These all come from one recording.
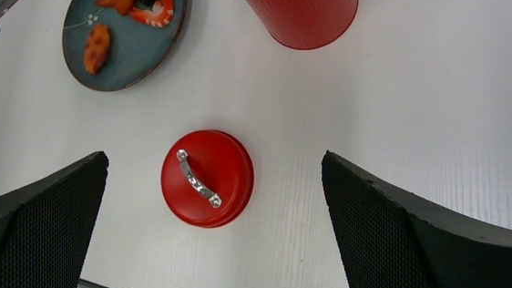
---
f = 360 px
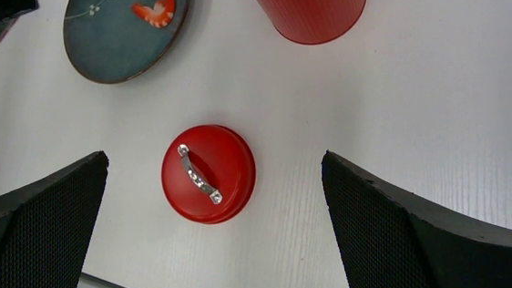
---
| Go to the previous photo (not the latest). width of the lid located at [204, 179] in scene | 10.7 centimetres |
